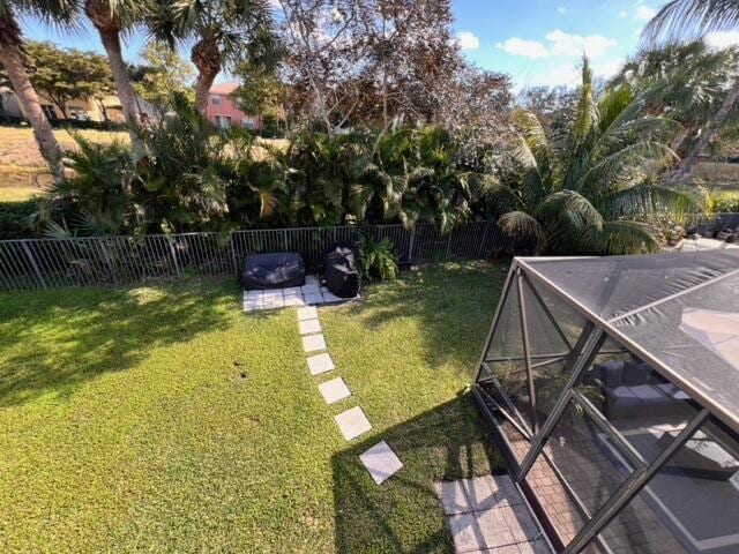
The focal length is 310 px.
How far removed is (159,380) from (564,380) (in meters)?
4.72

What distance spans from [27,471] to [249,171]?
217 inches

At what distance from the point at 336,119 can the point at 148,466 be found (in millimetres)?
12145

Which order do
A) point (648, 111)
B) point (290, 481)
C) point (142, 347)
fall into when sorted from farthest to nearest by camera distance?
point (648, 111) → point (142, 347) → point (290, 481)

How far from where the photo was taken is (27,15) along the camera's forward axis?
5.59 metres

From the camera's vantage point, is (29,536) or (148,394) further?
(148,394)

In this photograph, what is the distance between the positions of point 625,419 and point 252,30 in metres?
9.09

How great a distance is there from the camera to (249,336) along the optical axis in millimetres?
5047

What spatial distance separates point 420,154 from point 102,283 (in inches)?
291

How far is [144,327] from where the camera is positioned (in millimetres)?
5129

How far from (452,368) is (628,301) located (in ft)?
8.69

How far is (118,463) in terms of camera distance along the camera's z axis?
3.14 metres

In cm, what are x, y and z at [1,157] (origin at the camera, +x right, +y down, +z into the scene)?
(-1721, -559, 1452)

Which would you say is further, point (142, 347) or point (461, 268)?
point (461, 268)

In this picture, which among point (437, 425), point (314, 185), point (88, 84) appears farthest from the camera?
point (88, 84)

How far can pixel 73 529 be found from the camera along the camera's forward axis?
8.65 feet

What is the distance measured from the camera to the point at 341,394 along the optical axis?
407cm

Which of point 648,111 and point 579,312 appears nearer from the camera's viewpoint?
point 579,312

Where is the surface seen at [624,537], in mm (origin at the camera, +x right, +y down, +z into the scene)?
(1715, 1754, 2090)

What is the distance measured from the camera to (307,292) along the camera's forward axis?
6375mm

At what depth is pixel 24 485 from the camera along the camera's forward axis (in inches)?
115

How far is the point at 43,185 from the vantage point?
5887 mm

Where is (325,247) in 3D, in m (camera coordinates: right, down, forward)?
(-1.02, -0.67, 7.11)
